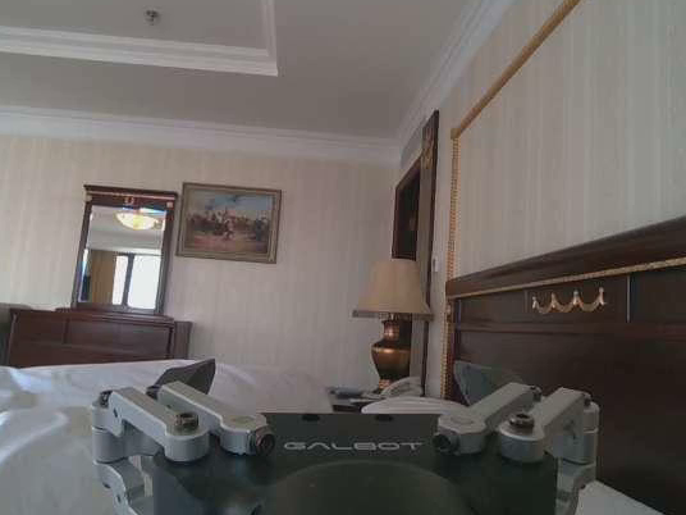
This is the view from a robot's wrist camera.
Q: Which has more distance from the camera: the spot at 265,33 or the spot at 263,199? Tell me briefly.
A: Looks like the spot at 263,199.
Q: depth of the spot at 126,112
Tell me briefly.
A: The camera is 3.72 metres from the spot at 126,112.
Q: Which is nearer to us in this shot, the spot at 508,140 or the spot at 479,100? Tell me briefly.
A: The spot at 508,140, it seems.
Q: Distance of the spot at 328,109 from the lens? Tell me briefly.
A: Somewhere near 3.54 metres.
Q: How far back from the lens is the spot at 478,182? Tell me briefly.
A: I'd say 2.15 metres.
